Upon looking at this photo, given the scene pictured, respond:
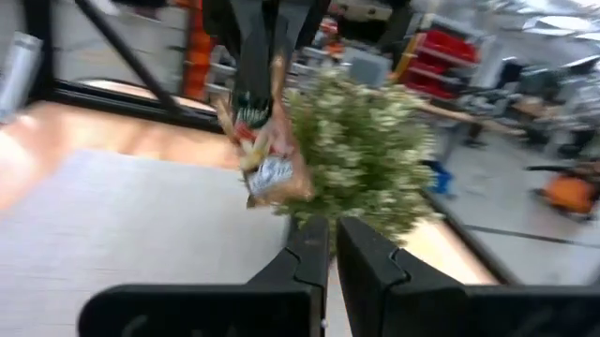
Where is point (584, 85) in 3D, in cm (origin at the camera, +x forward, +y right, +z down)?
(394.5, 372.3, -112.3)

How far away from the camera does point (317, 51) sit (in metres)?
2.091

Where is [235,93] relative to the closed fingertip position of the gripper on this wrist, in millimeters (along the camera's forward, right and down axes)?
(56, -46, -61)

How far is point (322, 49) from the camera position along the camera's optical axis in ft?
6.870

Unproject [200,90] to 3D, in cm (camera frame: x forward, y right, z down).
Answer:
(235.8, -78.9, -63.0)

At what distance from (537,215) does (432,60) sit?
92.85 inches

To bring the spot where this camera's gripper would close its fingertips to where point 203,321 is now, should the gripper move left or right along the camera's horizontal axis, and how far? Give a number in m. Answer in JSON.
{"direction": "left", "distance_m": 0.022}

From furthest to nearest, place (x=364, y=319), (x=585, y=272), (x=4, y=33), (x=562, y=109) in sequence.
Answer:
(x=562, y=109) → (x=585, y=272) → (x=4, y=33) → (x=364, y=319)

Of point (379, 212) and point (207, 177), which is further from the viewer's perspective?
point (207, 177)

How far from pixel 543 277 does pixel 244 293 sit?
273.0cm

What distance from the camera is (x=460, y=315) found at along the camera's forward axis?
0.036m

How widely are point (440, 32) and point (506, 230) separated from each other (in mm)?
2840

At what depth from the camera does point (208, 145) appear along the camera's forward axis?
560 millimetres

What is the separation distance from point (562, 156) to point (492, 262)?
492.4cm

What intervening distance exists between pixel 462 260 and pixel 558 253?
2752mm

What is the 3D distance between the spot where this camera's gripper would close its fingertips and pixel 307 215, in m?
0.147

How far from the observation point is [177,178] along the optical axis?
44.3cm

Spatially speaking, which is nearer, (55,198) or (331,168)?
(331,168)

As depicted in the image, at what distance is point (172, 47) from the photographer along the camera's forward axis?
2522 mm

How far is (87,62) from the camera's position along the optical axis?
8.639ft

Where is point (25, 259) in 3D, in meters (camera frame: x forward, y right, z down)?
(0.266, -0.244, 0.079)

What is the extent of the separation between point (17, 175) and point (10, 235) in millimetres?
109

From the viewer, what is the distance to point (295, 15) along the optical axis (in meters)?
0.163

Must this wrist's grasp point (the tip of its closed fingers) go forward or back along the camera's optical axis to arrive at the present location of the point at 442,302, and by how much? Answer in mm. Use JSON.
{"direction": "back", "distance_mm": 69}

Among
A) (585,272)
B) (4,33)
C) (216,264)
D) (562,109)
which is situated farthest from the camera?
(562,109)

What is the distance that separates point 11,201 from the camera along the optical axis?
12.57 inches
